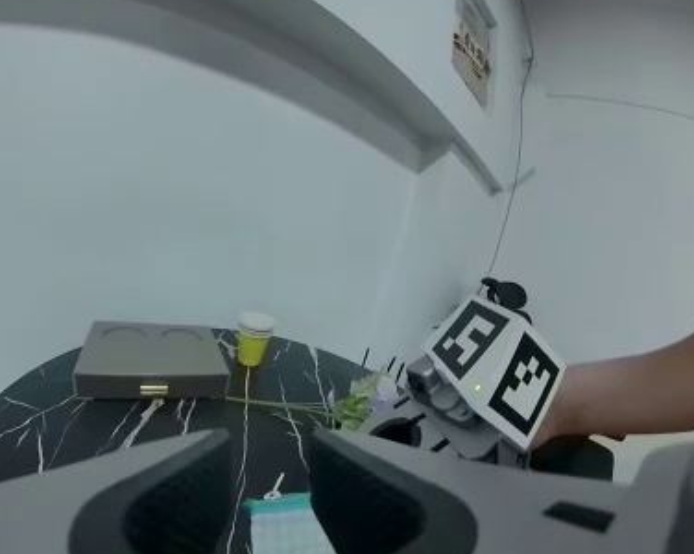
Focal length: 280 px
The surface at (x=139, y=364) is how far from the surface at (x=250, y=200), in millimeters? 455
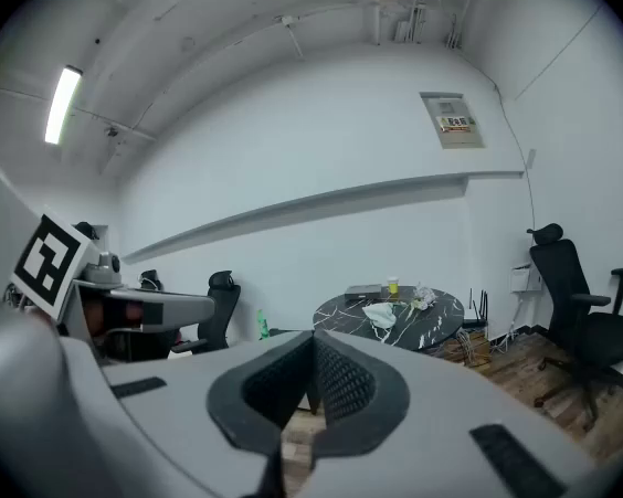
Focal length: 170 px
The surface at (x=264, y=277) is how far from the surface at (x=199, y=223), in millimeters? 847
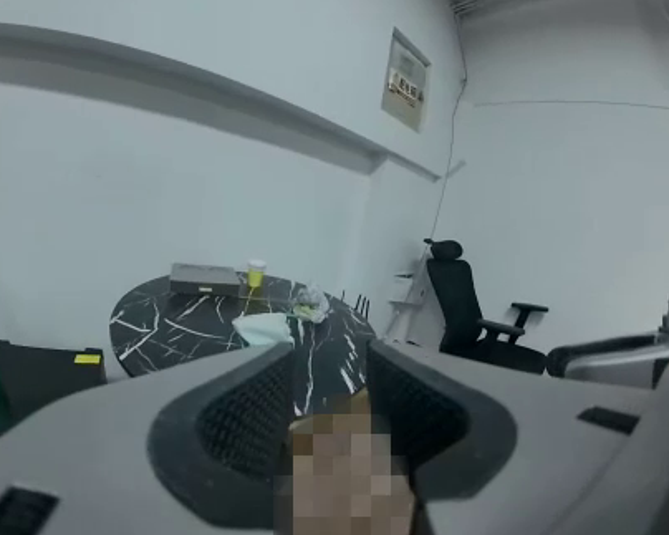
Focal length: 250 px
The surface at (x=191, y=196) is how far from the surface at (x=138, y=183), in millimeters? 211
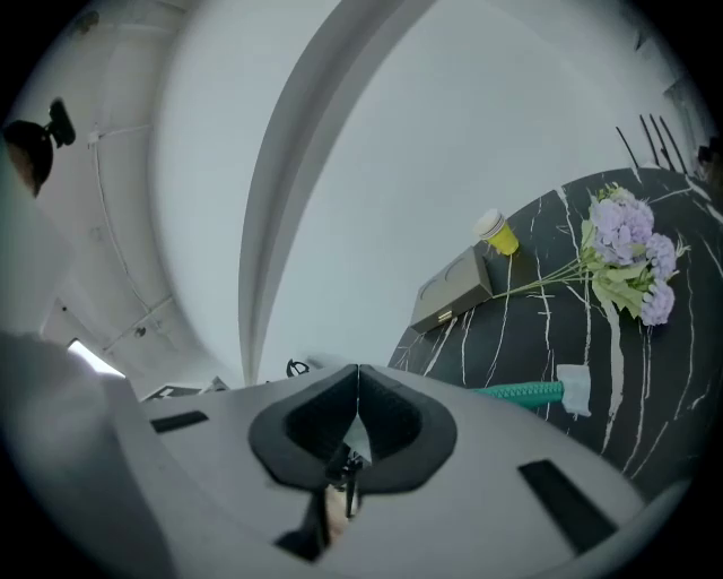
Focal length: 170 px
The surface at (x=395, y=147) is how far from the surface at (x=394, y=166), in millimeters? 63
